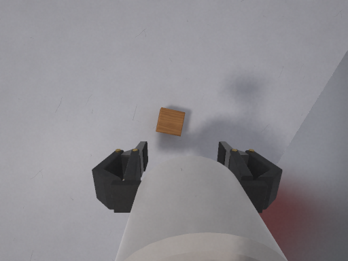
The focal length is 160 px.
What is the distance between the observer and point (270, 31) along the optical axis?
0.262 metres

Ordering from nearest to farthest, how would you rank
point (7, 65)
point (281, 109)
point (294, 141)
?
point (7, 65) < point (281, 109) < point (294, 141)

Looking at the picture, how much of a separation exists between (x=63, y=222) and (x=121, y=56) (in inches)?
9.47

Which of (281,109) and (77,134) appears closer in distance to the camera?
(77,134)

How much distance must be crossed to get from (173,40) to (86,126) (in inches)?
6.84

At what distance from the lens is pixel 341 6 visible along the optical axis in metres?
0.281

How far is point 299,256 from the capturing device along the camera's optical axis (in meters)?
1.307

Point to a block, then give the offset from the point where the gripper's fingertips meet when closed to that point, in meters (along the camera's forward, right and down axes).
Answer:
(170, 121), offset (0.031, -0.014, -0.034)

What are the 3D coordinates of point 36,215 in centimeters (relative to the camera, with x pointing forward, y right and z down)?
(21.8, -18.1, 11.3)

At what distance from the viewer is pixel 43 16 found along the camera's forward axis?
21.4 centimetres

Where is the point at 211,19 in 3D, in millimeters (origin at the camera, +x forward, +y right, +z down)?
(248, 57, -166)

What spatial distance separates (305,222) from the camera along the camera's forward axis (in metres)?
1.310

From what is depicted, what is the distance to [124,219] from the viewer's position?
23.4 cm

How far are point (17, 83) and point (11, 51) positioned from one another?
0.041 meters

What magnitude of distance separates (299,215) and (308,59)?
4.952ft

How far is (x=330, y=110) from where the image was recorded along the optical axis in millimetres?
1326

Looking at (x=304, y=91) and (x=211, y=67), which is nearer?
(x=211, y=67)

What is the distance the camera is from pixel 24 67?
21.2 centimetres
